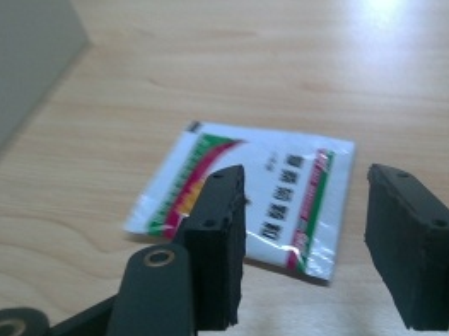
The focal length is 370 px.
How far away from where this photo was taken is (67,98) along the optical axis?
232mm

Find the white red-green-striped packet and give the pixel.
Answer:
(251, 195)

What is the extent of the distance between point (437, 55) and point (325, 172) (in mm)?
114

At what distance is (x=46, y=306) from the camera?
149mm

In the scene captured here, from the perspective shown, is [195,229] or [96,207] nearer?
[195,229]

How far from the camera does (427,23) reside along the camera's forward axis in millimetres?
221

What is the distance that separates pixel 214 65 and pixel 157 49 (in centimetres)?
4.5

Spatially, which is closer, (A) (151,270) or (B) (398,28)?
(A) (151,270)

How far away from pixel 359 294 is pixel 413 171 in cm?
6.3

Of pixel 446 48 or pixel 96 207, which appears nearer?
pixel 96 207

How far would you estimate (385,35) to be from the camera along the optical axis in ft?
0.724

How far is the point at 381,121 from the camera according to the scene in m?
0.177

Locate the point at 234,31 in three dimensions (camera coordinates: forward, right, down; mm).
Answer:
(250, 8, -91)

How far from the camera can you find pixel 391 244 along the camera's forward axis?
0.082 meters

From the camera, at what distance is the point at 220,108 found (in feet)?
0.668

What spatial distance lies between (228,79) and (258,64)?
0.022 m

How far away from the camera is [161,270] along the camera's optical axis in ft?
0.218

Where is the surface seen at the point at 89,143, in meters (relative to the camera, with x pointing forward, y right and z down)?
(0.203, -0.069, -0.012)
